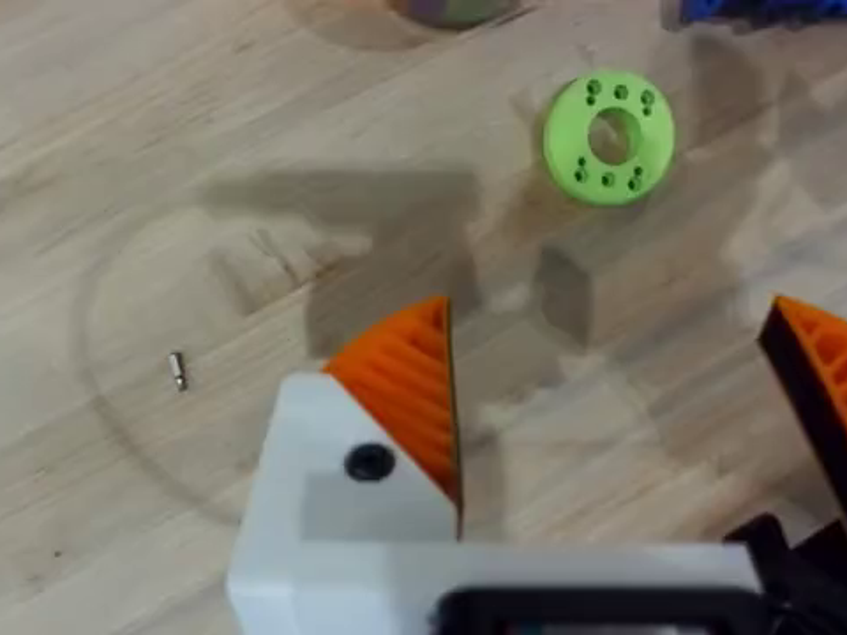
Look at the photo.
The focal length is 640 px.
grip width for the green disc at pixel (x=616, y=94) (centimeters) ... 9
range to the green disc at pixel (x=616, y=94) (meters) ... 0.44
